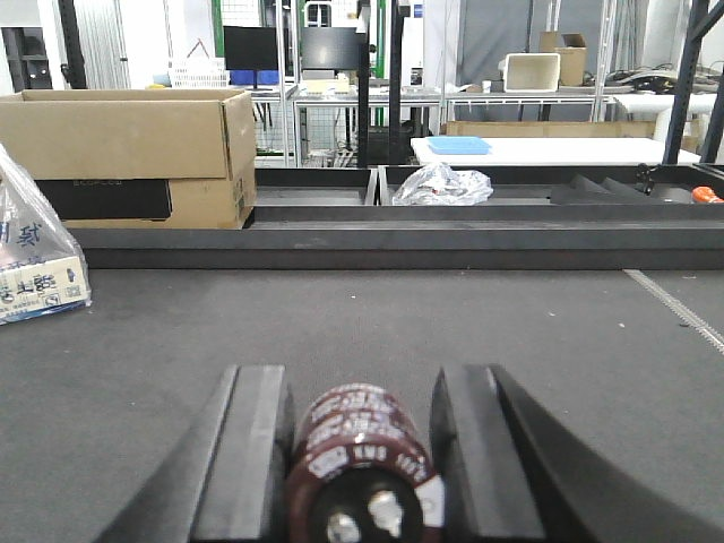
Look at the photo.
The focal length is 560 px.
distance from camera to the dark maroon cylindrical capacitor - 89 mm
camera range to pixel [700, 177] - 1686 mm
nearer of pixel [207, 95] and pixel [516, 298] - Pixel [516, 298]
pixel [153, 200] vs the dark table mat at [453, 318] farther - Pixel [153, 200]
